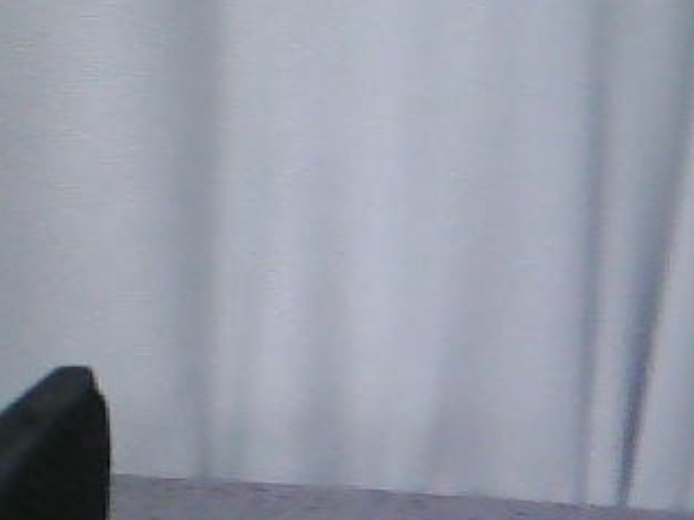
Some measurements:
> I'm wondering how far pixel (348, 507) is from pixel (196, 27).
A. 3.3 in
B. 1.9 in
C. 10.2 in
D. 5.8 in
C.
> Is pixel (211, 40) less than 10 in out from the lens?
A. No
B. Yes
A.
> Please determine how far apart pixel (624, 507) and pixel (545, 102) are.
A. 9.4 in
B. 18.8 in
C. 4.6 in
A.
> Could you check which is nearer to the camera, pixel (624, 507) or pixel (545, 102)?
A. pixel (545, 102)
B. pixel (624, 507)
A.
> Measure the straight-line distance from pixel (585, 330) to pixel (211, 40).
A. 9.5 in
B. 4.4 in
A.
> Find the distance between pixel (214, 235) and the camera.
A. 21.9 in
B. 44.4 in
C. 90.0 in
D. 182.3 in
A.
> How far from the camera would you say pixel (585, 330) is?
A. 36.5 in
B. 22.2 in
B.
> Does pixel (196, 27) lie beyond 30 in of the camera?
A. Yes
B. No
B.
